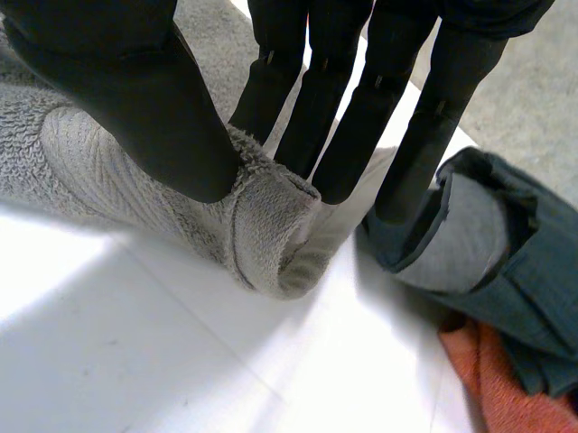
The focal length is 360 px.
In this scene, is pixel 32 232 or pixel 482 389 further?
pixel 482 389

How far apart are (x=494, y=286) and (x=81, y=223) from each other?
7.82 inches

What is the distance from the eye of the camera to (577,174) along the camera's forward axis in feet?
1.750

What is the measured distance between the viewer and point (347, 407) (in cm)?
18.9

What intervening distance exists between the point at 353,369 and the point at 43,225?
0.572 ft

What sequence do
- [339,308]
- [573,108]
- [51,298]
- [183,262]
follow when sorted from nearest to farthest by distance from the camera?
[51,298], [183,262], [339,308], [573,108]

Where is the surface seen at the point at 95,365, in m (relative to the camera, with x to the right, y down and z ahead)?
(-0.077, 0.062, 0.143)

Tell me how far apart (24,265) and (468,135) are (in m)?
0.645

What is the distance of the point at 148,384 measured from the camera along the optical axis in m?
0.149

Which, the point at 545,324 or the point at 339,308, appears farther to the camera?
the point at 339,308

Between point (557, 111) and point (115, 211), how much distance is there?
0.608 m

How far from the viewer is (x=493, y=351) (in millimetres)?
223

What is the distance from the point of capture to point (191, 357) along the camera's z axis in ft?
0.531

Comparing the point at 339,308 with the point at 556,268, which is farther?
the point at 339,308

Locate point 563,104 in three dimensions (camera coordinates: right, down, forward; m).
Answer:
(0.396, -0.156, 0.503)

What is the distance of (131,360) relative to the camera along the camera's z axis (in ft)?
0.491

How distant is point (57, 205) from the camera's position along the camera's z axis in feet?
0.501

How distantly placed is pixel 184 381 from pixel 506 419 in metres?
0.187

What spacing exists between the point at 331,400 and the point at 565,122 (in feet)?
1.813

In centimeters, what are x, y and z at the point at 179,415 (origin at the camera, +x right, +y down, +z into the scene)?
(-4.5, 8.5, 14.9)

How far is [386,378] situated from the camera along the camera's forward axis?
211 millimetres

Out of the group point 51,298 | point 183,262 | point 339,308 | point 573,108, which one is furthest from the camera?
point 573,108

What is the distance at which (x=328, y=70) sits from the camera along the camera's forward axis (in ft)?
0.408
